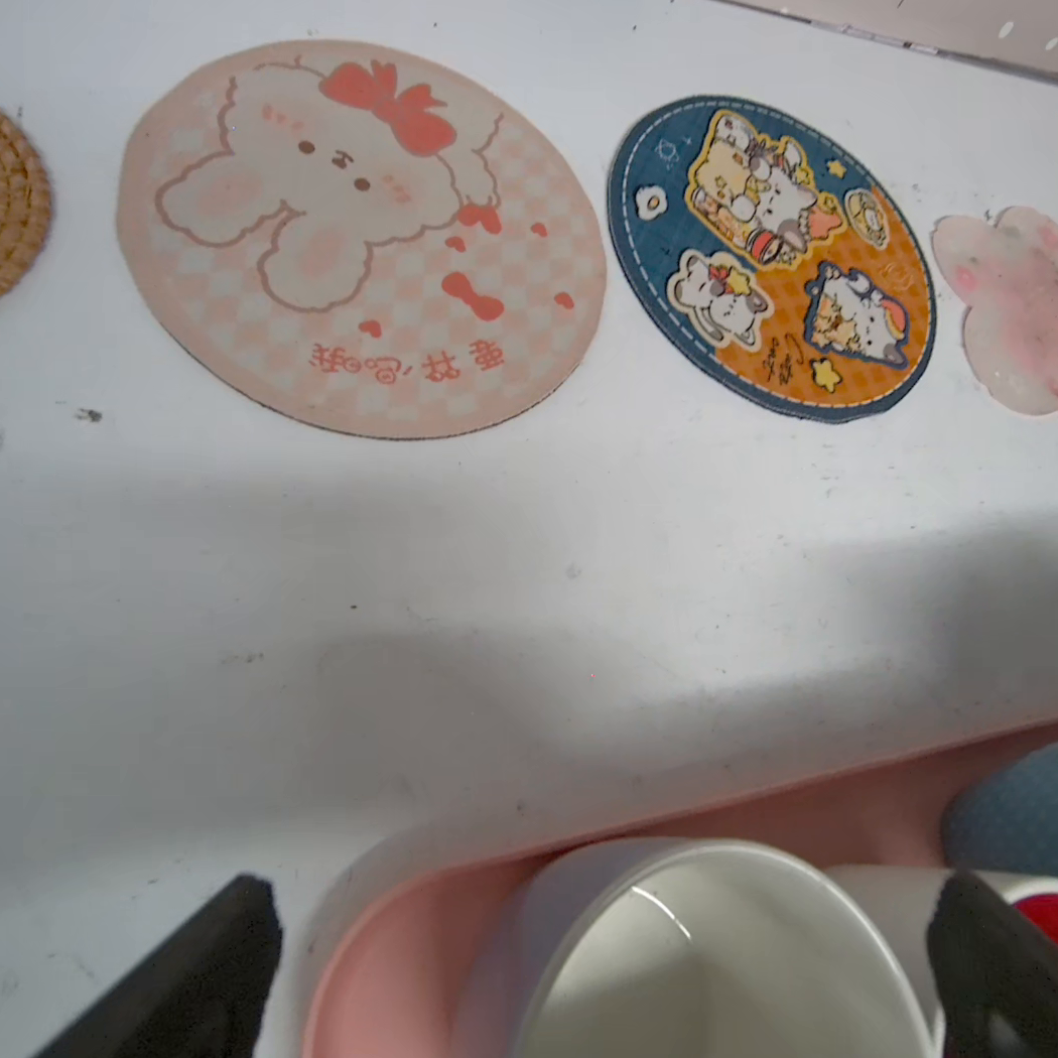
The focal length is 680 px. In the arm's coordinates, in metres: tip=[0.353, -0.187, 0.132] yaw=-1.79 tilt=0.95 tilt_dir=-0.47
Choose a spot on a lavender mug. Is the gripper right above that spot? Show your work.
Lavender mug: pixel (705, 1005)
Where the gripper would land: (471, 881)
Error right in the picture ≈ 0.068 m
Error up in the picture ≈ -0.031 m
Picture right, in the arm's axes = (cos(yaw), sin(yaw)) = (cos(-1.79), sin(-1.79)) = (-0.217, -0.976)
Picture up, in the arm's axes = (-sin(yaw), cos(yaw)) = (0.976, -0.217)
Move = error right · picture right + error up · picture up = 0.068 · (-0.217, -0.976) + (-0.031) · (0.976, -0.217) = (-0.045, -0.060) m
New position = tip + move = (0.353, -0.187) + (-0.045, -0.060) = (0.308, -0.247) m
Distance to move = √((-0.045)² + (-0.060)²) = 0.075 m
Lined up (within 0.02 m)? 0.075 ≥ 0.02, so no
